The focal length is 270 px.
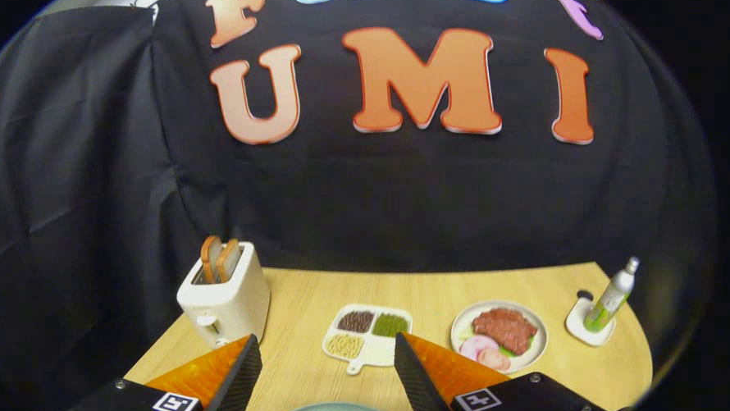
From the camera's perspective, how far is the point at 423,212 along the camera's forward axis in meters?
0.70

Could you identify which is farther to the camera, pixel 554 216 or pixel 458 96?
pixel 554 216

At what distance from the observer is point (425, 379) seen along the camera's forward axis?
88mm

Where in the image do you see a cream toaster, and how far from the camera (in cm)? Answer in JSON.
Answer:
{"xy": [225, 301], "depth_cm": 36.6}

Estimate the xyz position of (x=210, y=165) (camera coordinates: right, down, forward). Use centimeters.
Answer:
(-49.2, -16.1, 76.0)

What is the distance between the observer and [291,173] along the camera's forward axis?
2.361 ft

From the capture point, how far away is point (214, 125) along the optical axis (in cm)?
69.5

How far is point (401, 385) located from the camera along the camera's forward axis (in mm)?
355

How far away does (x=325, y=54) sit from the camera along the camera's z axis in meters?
0.56

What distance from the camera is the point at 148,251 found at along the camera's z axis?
25.80 inches

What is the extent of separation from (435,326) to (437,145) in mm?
469

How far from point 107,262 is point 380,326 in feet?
2.69

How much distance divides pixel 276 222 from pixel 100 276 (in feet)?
2.07

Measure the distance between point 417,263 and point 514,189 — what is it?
0.37m

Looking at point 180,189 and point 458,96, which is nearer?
point 458,96

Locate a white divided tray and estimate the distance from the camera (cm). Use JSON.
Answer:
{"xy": [369, 337], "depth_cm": 46.3}

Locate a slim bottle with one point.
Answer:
[613, 295]

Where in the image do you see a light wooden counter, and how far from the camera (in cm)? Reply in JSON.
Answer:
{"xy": [304, 308], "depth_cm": 58.1}

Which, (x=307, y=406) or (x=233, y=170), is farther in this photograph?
(x=233, y=170)

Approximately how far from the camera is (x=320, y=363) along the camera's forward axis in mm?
410

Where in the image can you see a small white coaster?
(585,325)

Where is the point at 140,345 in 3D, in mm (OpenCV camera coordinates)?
(-785, 564, 571)
